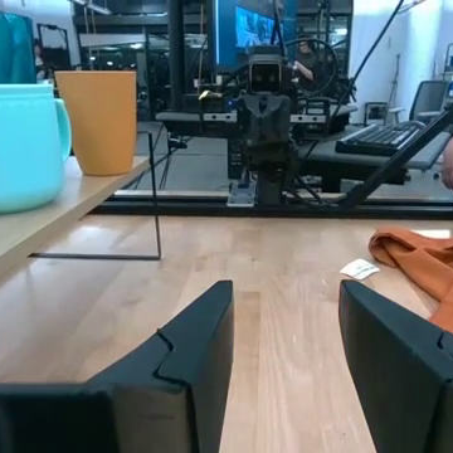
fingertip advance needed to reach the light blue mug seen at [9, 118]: 18.6 cm
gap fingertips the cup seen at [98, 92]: 35.0 cm
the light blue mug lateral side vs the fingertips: left
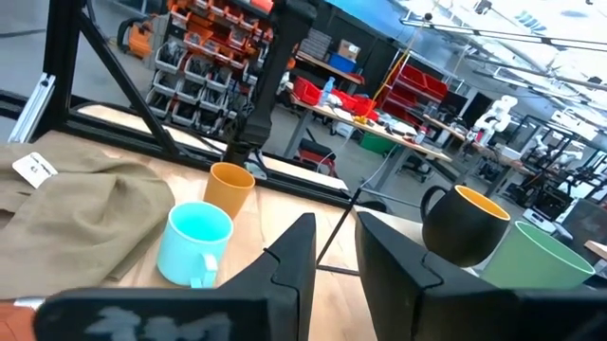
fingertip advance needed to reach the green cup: 17.8 cm
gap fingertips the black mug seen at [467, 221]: 39.6 cm
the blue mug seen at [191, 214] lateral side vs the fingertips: left
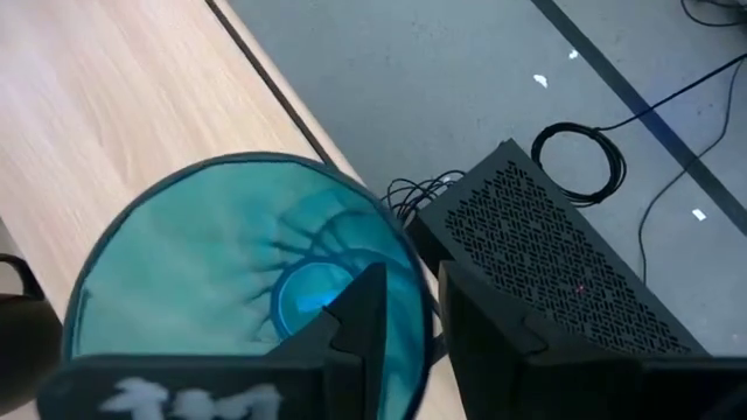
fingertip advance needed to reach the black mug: 17.1 cm
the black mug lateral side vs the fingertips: left
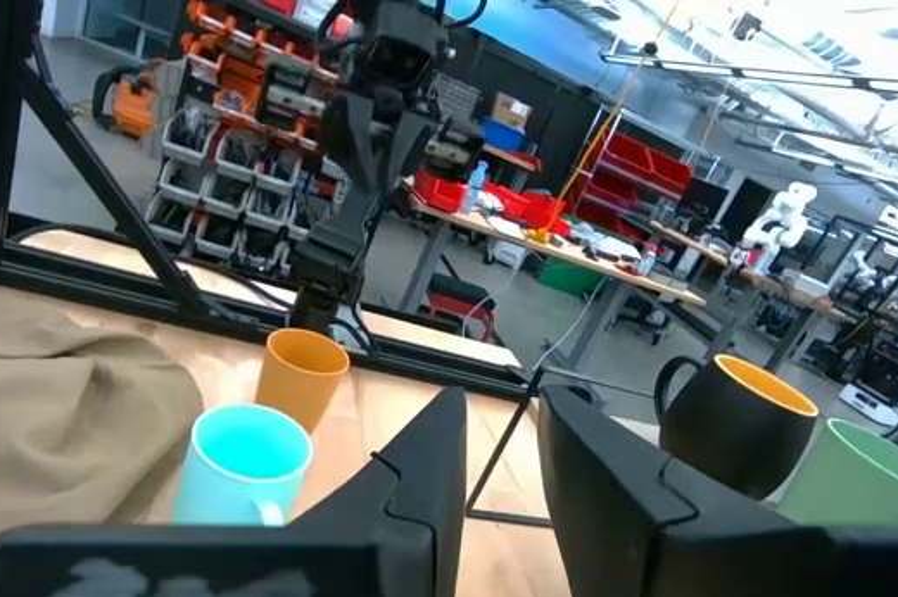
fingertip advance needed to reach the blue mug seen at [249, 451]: 27.3 cm
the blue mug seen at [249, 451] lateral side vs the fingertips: left
